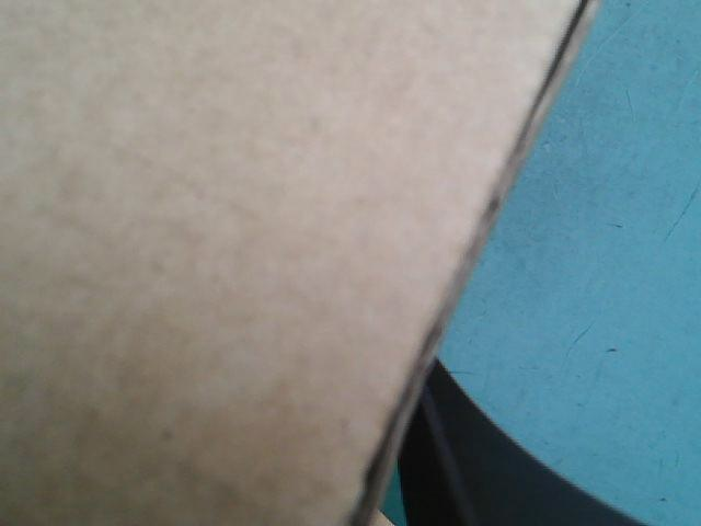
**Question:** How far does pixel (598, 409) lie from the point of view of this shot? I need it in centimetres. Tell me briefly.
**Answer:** 21.9 cm or so.

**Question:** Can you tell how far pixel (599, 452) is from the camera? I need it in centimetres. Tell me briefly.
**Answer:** Maybe 21.5 cm.

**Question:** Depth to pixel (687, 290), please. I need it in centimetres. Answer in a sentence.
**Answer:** It's about 23.0 cm away.

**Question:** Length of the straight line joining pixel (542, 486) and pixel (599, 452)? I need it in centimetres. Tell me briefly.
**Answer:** About 17.2 cm.

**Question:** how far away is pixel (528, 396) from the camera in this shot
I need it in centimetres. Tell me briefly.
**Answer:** Maybe 22.2 cm.

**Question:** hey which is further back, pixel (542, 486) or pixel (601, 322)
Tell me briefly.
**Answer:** Pixel (601, 322), I'd say.

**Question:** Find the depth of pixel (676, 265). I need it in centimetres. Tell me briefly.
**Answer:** Depth: 23.3 cm.

